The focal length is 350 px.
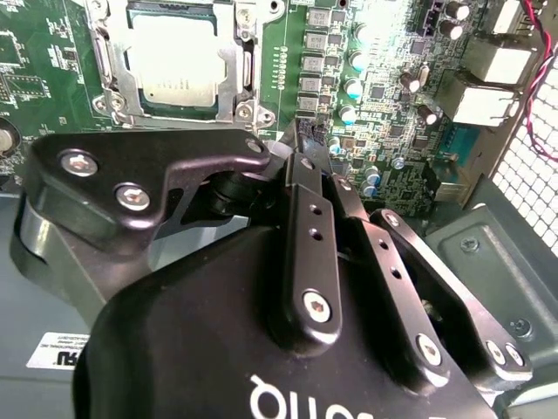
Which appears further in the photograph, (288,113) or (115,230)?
(288,113)

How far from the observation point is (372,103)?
0.19 m

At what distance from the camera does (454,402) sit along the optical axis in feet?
0.24

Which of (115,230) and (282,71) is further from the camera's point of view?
(282,71)

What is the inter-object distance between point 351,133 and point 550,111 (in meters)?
0.09

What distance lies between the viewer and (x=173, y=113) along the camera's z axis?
197mm

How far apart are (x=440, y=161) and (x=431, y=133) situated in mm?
20

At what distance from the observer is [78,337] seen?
153 mm

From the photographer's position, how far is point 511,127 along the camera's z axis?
6.35 inches

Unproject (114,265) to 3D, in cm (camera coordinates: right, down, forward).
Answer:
(-3.4, 1.2, 7.2)

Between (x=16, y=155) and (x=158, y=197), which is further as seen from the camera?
(x=16, y=155)

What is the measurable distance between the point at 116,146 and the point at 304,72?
122 millimetres

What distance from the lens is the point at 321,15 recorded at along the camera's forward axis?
0.16 meters

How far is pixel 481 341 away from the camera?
8.8 cm

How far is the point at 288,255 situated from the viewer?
7.8cm

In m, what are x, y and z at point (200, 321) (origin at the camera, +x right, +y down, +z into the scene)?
(-0.014, 0.020, 0.062)

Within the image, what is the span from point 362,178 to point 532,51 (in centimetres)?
10.4

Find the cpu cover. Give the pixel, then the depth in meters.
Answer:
[240,53], 0.171 meters
